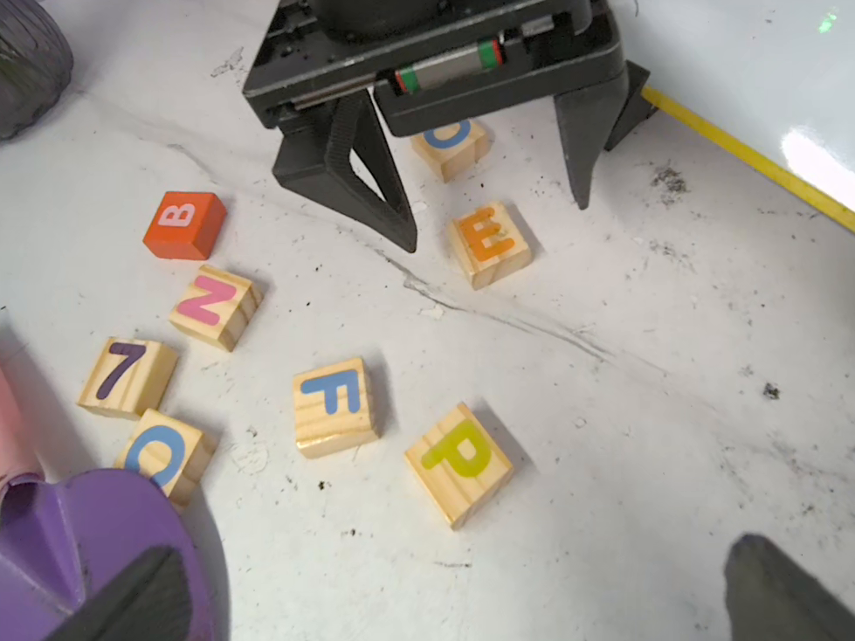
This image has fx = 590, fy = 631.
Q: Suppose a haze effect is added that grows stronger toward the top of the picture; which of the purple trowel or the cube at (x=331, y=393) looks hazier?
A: the cube
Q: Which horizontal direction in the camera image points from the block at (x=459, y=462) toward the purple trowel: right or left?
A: left
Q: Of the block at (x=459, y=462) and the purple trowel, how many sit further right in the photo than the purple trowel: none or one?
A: one
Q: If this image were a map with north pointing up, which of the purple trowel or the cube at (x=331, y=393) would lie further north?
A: the cube
